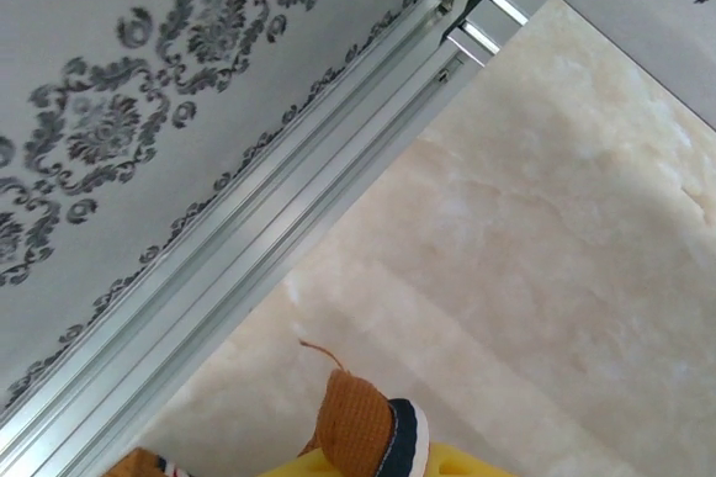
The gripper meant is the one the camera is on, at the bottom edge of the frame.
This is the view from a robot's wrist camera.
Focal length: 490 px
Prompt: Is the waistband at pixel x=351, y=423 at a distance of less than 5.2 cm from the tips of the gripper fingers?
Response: Yes

